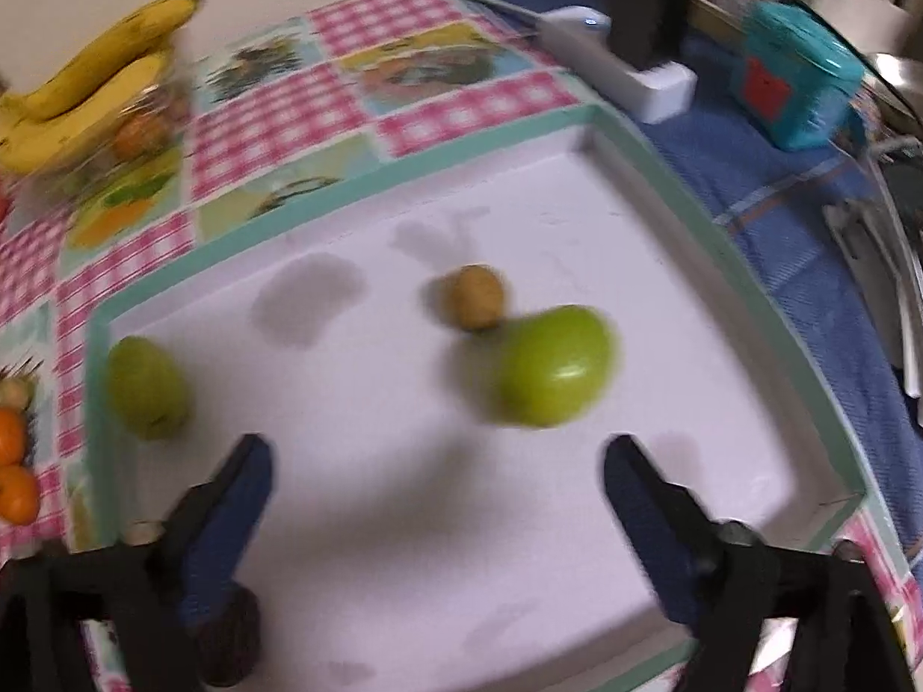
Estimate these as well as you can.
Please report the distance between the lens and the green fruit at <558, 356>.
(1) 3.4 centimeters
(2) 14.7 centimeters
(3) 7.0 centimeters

(2) 14.7 centimeters

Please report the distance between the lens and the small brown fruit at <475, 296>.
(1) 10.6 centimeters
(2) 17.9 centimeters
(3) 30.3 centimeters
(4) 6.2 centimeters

(2) 17.9 centimeters

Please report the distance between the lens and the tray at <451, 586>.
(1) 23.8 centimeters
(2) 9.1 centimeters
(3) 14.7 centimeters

(3) 14.7 centimeters

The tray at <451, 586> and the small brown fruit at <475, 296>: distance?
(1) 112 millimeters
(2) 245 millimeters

(1) 112 millimeters

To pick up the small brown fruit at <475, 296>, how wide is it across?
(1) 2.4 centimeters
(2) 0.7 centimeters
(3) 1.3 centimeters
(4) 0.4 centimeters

(1) 2.4 centimeters

